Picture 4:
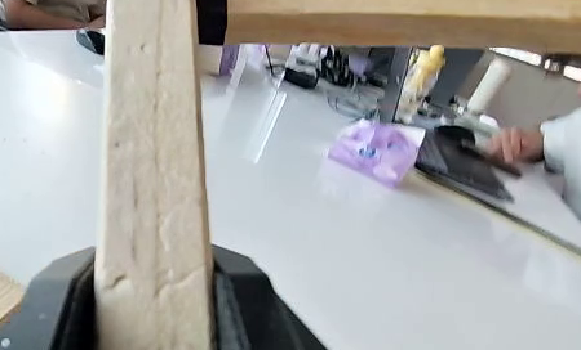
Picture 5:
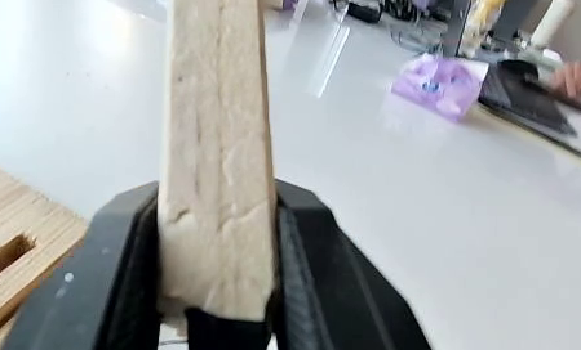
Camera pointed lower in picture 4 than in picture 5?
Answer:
no
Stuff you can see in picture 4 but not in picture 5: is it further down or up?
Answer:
up
